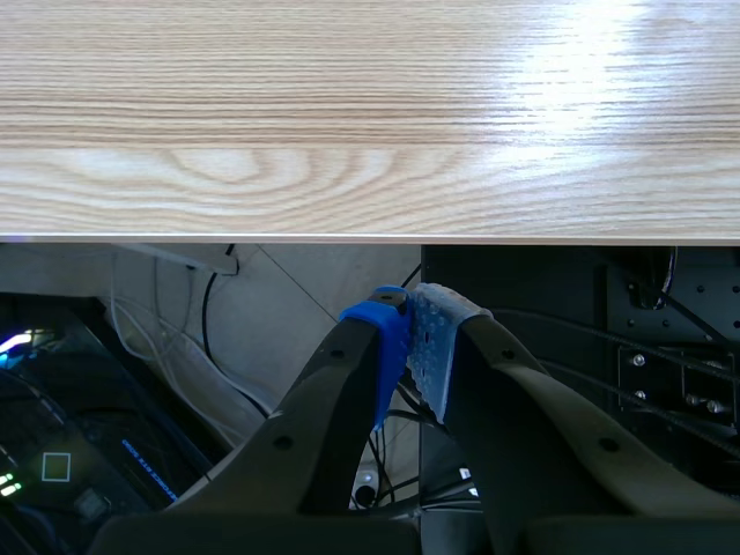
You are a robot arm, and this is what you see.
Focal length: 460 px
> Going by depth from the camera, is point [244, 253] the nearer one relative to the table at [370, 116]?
No.
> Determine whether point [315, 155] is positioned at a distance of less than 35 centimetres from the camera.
Yes.
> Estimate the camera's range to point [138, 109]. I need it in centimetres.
~18.2 centimetres.
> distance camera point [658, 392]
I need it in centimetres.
~37.9 centimetres.
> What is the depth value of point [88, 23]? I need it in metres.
~0.184 metres.
